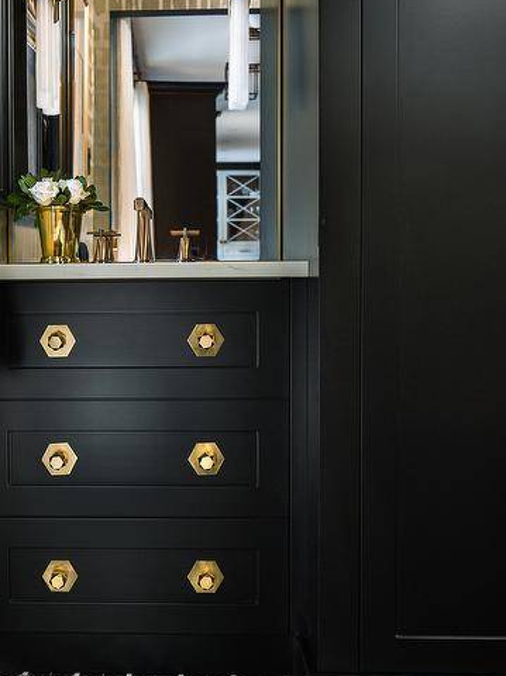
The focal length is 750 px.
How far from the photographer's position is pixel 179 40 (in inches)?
83.5

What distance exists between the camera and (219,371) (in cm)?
174

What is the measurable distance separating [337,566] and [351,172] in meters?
0.77

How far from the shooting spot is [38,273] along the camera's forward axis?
5.65 ft

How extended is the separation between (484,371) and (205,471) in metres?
0.68

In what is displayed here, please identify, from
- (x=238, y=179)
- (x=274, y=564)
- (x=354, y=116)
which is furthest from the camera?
(x=238, y=179)

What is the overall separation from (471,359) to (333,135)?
0.51 m

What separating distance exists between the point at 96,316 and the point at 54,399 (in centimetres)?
22

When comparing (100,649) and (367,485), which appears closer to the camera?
(367,485)

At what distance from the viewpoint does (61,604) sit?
1760mm

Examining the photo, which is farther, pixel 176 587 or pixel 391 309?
pixel 176 587

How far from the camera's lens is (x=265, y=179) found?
2086 millimetres

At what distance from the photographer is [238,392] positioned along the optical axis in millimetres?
1745

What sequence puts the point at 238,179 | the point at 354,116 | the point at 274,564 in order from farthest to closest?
the point at 238,179, the point at 274,564, the point at 354,116

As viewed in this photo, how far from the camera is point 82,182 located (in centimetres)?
204

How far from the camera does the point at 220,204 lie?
2097 mm

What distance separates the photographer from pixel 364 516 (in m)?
1.48

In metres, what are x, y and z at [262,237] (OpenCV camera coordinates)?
(0.03, -0.28, 2.09)

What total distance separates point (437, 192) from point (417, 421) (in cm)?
45

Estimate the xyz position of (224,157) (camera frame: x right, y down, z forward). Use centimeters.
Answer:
(-8, -50, 209)

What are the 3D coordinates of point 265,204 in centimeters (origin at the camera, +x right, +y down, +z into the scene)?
(4, -37, 209)

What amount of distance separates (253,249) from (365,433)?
2.57ft

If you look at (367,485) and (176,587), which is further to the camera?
(176,587)
